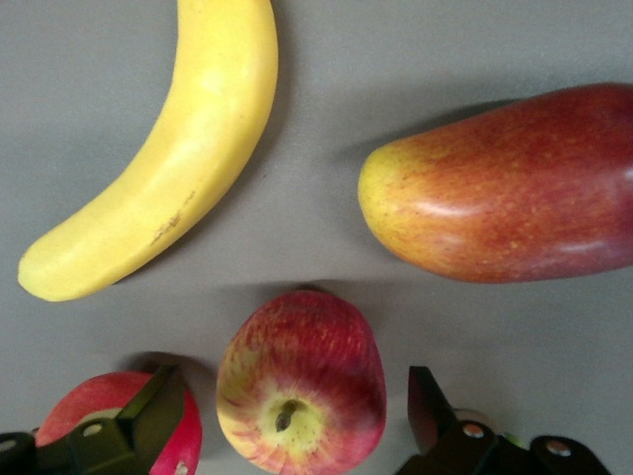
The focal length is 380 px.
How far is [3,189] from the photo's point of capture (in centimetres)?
20.5

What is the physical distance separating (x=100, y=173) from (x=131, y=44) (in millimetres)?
65

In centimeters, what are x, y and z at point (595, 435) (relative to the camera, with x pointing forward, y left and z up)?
(19.5, -14.1, -9.9)

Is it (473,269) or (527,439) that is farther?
(527,439)

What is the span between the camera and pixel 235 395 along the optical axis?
0.14 metres

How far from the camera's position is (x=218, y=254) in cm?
19.7

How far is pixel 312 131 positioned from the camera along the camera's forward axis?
173 millimetres

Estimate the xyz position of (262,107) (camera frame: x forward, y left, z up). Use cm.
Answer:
(14.9, 2.2, 5.2)

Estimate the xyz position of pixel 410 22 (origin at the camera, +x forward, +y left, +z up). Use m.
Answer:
(0.156, -0.037, 0.090)

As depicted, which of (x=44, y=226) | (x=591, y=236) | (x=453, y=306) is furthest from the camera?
(x=44, y=226)

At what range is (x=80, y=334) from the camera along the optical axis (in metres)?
0.22

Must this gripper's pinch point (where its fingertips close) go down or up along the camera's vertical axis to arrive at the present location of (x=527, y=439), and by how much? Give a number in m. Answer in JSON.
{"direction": "down", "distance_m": 0.043}

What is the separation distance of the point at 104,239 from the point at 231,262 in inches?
2.35

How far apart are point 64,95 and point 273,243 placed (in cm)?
12.5

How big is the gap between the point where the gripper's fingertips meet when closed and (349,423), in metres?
0.03

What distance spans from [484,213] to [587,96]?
0.05m

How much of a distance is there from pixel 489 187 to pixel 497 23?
0.259 feet

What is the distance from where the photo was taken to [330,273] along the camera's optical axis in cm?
19.1

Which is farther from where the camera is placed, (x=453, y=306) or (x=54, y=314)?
(x=54, y=314)

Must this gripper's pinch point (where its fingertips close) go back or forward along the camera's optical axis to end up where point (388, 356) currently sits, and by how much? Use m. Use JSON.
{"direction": "forward", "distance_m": 0.035}

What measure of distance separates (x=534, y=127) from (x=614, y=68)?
6.8cm

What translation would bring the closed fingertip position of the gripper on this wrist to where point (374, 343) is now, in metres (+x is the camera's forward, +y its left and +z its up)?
(0.001, -0.034, 0.018)

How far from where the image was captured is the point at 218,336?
0.21 m

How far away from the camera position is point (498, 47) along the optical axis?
15.3 cm

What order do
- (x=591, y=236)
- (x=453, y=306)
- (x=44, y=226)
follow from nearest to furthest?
(x=591, y=236)
(x=453, y=306)
(x=44, y=226)

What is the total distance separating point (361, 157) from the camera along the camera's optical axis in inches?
6.83
